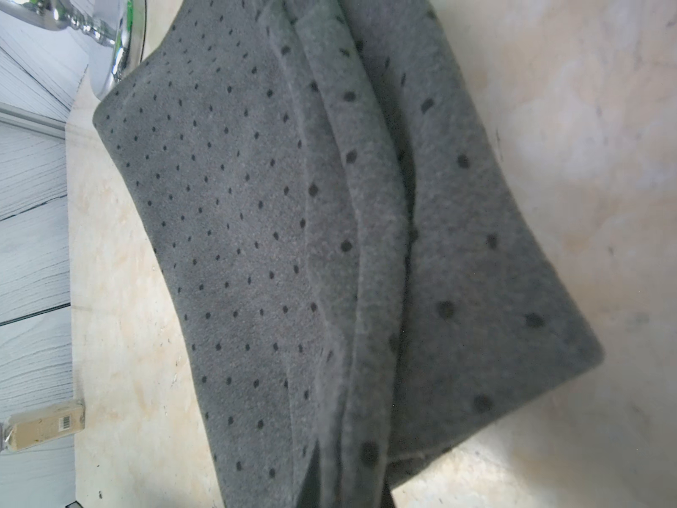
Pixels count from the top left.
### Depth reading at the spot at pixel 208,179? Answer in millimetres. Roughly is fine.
205 millimetres

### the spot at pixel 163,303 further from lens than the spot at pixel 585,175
yes

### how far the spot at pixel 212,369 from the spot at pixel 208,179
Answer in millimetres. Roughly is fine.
122 millimetres

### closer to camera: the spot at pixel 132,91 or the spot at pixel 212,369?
the spot at pixel 212,369

